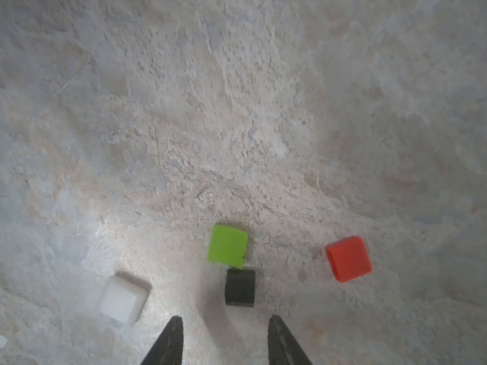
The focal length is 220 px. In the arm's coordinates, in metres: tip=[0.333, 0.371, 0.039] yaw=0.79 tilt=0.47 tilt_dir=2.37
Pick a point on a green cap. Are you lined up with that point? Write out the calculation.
Green cap: at (228, 246)
Where the gripper would land: (226, 305)
Offset right in the picture ≈ 0.002 m
Offset up in the picture ≈ 0.031 m
Picture right, in the arm's axes = (cos(yaw), sin(yaw)) = (cos(0.79), sin(0.79)) = (0.704, 0.710)
Picture up, in the arm's axes = (-sin(yaw), cos(yaw)) = (-0.710, 0.704)
Move = offset right × picture right + offset up × picture up = 0.002 × (0.704, 0.710) + 0.031 × (-0.710, 0.704) = (-0.021, 0.023) m
Goal = tip + move = (0.333, 0.371) + (-0.021, 0.023) = (0.312, 0.394) m
Length of the move = √((-0.021)² + 0.023²) = 0.031 m
Lined up (within 0.02 m)? 0.031 ≥ 0.02, so no
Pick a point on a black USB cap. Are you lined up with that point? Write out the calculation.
Black USB cap: at (240, 286)
Where the gripper would land: (226, 305)
Offset right in the picture ≈ 0.007 m
Offset up in the picture ≈ 0.013 m
Picture right, in the arm's axes = (cos(yaw), sin(yaw)) = (cos(0.79), sin(0.79)) = (0.704, 0.710)
Picture up, in the arm's axes = (-sin(yaw), cos(yaw)) = (-0.710, 0.704)
Move = offset right × picture right + offset up × picture up = 0.007 × (0.704, 0.710) + 0.013 × (-0.710, 0.704) = (-0.004, 0.014) m
Goal = tip + move = (0.333, 0.371) + (-0.004, 0.014) = (0.329, 0.385) m
Length of the move = √((-0.004)² + 0.014²) = 0.015 m
Lined up (within 0.02 m)? 0.015 < 0.02, so yes
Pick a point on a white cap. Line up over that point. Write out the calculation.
White cap: at (122, 303)
Where the gripper would land: (226, 305)
Offset right in the picture ≈ -0.054 m
Offset up in the picture ≈ 0.001 m
Picture right, in the arm's axes = (cos(yaw), sin(yaw)) = (cos(0.79), sin(0.79)) = (0.704, 0.710)
Picture up, in the arm's axes = (-sin(yaw), cos(yaw)) = (-0.710, 0.704)
Move = offset right × picture right + offset up × picture up = -0.054 × (0.704, 0.710) + 0.001 × (-0.710, 0.704) = (-0.039, -0.038) m
Goal = tip + move = (0.333, 0.371) + (-0.039, -0.038) = (0.294, 0.333) m
Length of the move = √((-0.039)² + (-0.038)²) = 0.054 m
Already lined up (within 0.02 m)? 0.054 ≥ 0.02, so no
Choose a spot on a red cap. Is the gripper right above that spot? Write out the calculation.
Red cap: at (348, 258)
Where the gripper would land: (226, 305)
Offset right in the picture ≈ 0.060 m
Offset up in the picture ≈ 0.027 m
Picture right, in the arm's axes = (cos(yaw), sin(yaw)) = (cos(0.79), sin(0.79)) = (0.704, 0.710)
Picture up, in the arm's axes = (-sin(yaw), cos(yaw)) = (-0.710, 0.704)
Move = offset right × picture right + offset up × picture up = 0.060 × (0.704, 0.710) + 0.027 × (-0.710, 0.704) = (0.023, 0.062) m
Goal = tip + move = (0.333, 0.371) + (0.023, 0.062) = (0.356, 0.433) m
Length of the move = √(0.023² + 0.062²) = 0.066 m
Lined up (within 0.02 m)? 0.066 ≥ 0.02, so no
